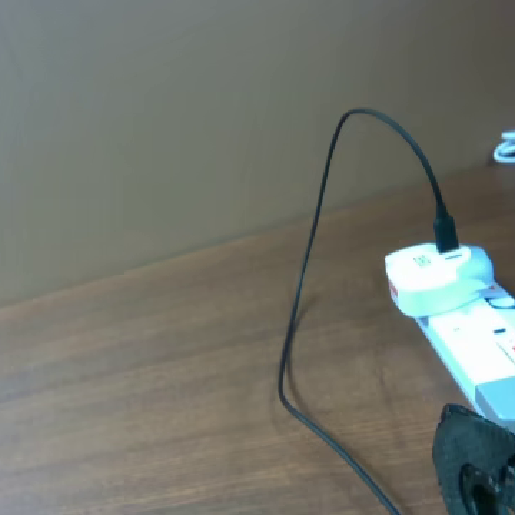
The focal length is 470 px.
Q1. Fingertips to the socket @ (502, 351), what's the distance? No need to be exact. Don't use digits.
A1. Twenty-seven centimetres.

